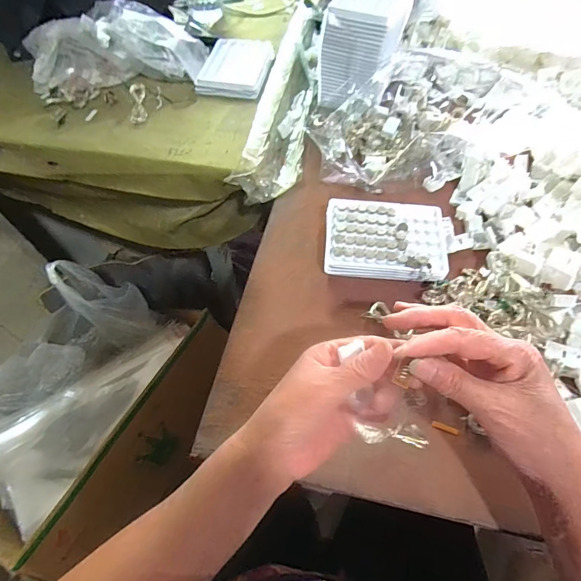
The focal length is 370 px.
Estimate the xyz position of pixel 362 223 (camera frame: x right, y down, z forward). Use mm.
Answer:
(83, -77, 426)

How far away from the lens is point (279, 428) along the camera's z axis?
239 mm

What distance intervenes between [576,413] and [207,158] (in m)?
0.476

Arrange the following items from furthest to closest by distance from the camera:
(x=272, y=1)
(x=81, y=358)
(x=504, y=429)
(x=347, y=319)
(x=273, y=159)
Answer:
1. (x=272, y=1)
2. (x=81, y=358)
3. (x=273, y=159)
4. (x=347, y=319)
5. (x=504, y=429)

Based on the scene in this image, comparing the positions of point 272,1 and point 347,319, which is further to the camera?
point 272,1

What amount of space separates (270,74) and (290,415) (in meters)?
0.590

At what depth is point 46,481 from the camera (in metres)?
0.603

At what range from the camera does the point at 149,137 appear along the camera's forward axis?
504mm

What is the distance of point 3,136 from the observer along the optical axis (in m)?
0.536

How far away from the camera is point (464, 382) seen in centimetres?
22.8

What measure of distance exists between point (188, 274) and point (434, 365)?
0.782 m

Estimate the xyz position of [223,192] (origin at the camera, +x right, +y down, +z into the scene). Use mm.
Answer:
(-89, -129, 489)

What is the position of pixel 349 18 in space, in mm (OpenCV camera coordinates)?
(80, -369, 504)

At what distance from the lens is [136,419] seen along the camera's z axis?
0.566m

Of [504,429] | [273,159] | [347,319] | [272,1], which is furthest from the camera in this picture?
[272,1]

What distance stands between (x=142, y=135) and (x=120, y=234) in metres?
0.201

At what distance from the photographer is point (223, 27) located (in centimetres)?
70.6

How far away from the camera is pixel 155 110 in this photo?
0.536 metres

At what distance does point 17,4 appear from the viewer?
608mm

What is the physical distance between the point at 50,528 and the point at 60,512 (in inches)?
0.79

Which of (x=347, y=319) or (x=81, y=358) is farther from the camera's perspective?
(x=81, y=358)

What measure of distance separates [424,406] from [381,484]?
0.080 metres

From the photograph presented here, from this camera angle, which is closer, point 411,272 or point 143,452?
point 411,272
